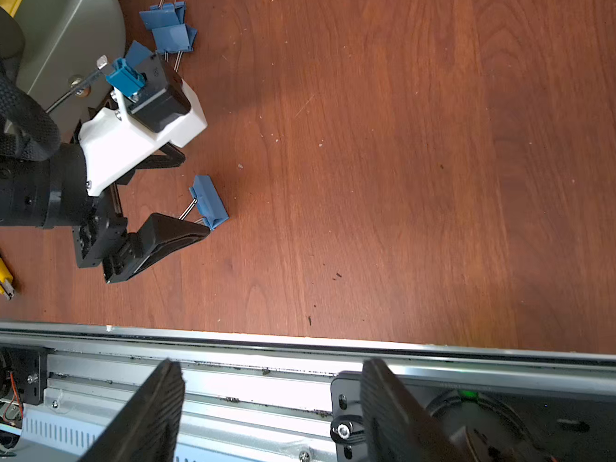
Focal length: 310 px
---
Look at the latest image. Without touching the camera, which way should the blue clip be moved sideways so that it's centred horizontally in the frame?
right

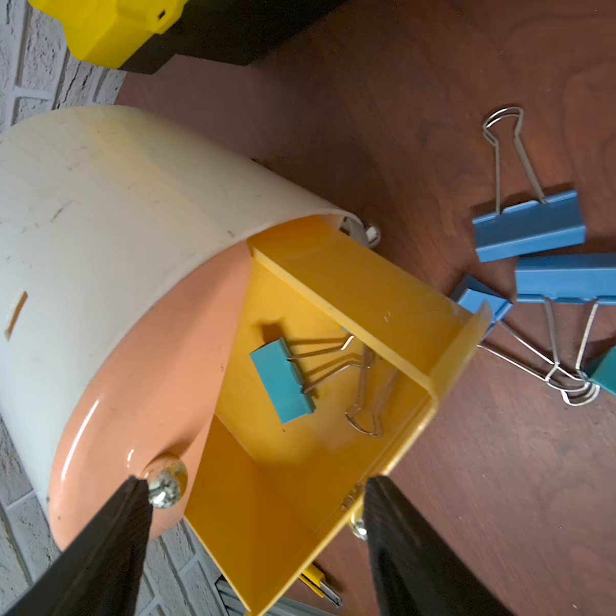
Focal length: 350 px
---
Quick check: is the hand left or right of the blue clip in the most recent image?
left

